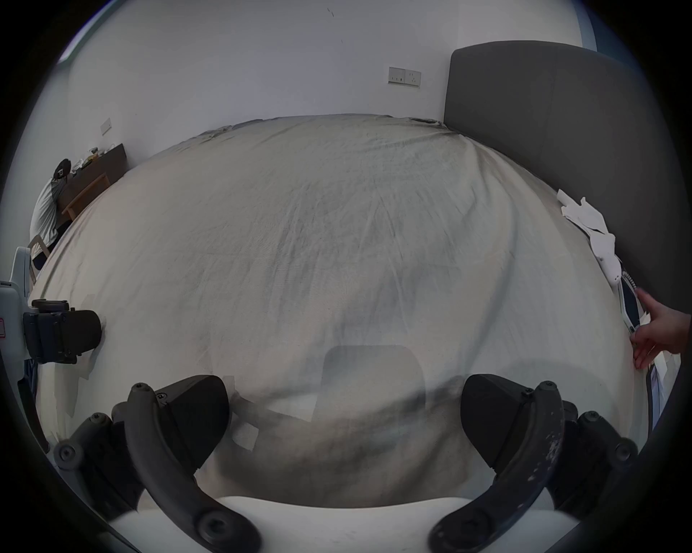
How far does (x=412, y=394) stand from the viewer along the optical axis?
8.2 centimetres

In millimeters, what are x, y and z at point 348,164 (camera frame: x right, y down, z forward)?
(3, -160, 265)

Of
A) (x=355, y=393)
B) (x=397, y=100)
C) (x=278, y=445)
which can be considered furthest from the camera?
(x=397, y=100)

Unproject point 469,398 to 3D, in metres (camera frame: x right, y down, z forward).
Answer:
(0.053, 0.053, 0.068)

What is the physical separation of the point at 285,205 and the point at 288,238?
0.182ft

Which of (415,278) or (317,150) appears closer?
(415,278)

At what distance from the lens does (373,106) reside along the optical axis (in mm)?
847

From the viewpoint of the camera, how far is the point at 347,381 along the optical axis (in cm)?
8.7

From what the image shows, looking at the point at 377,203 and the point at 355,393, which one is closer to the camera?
the point at 355,393

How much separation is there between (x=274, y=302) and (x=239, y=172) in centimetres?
25.7

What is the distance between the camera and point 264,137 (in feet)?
1.465

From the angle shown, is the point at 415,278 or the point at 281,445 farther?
the point at 415,278

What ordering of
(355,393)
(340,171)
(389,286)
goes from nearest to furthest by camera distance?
(355,393) < (389,286) < (340,171)

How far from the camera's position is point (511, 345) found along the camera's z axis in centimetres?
9.4

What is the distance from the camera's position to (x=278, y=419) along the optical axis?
0.242 feet

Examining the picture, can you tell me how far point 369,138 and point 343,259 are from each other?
1.328 ft

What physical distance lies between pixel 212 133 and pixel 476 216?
1222 millimetres

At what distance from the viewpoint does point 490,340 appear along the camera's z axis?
97 millimetres

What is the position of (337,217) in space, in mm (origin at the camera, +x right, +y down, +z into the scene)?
(-7, -52, 173)

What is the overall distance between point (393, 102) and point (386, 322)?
123.0 centimetres

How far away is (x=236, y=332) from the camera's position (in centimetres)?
10.2

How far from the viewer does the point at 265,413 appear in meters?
0.075
